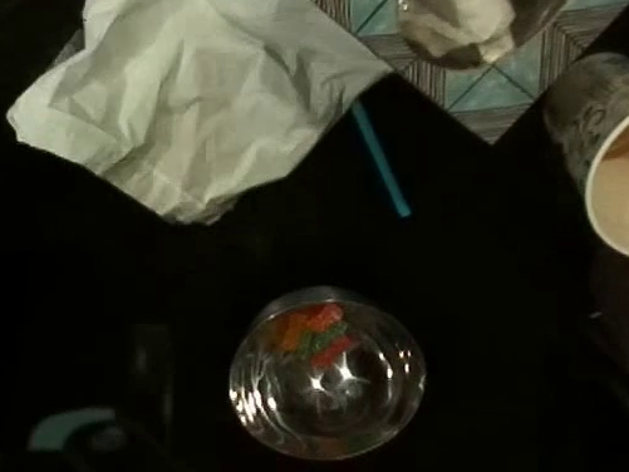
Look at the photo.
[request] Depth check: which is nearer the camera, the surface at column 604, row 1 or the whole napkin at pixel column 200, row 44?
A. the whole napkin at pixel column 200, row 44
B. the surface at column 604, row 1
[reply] B
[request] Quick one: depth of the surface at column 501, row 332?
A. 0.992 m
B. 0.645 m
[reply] B
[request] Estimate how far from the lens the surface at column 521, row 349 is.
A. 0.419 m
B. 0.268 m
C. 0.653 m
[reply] C
